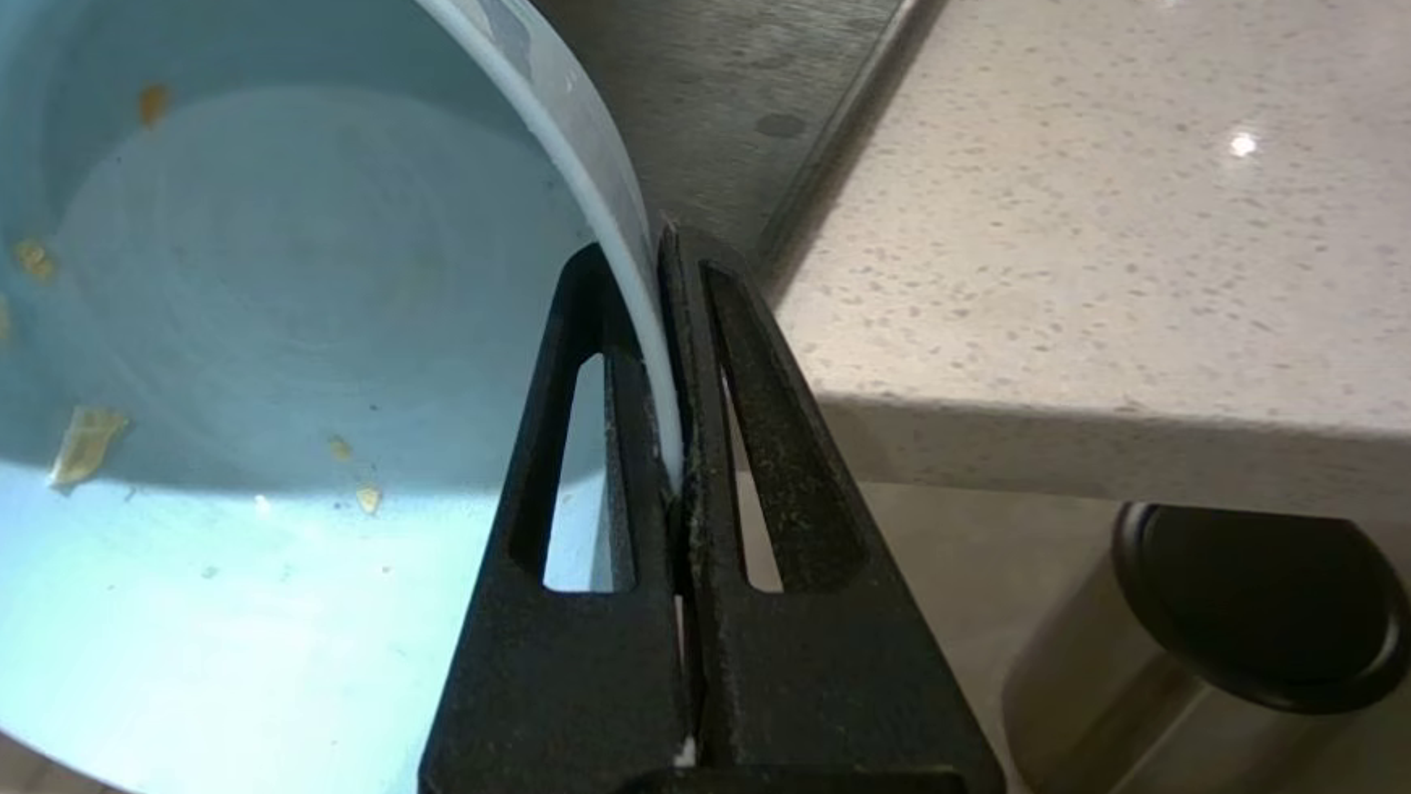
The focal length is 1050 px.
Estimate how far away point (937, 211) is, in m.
0.288
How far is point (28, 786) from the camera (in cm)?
101.7
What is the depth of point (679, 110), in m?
0.323
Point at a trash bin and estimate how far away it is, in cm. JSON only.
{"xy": [1222, 642], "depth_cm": 73.8}
